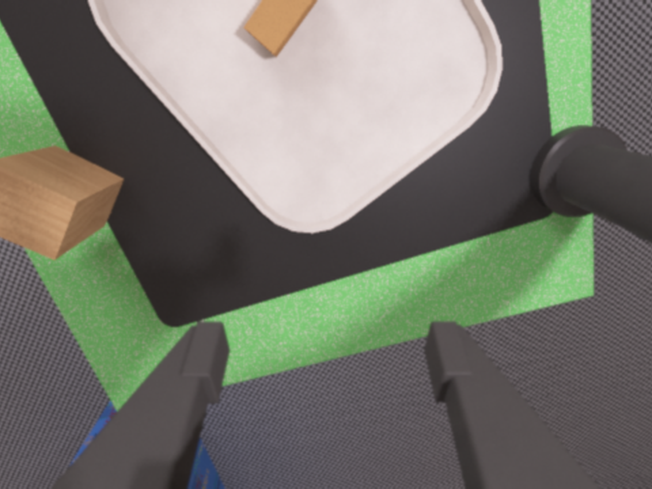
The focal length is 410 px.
The tray at (x=315, y=94) has a depth from the camera of 0.37m.
The box at (x=277, y=22) sits 0.32m from the camera.
distance from the tray at (x=315, y=94) to the point at (x=10, y=370) is roughly 1.62m
In terms of distance to the camera, between the point at (x=283, y=436) and the block at (x=44, y=200) the larger belongs to the point at (x=283, y=436).
The distance from the camera to the point at (x=264, y=463) is 1.65m.
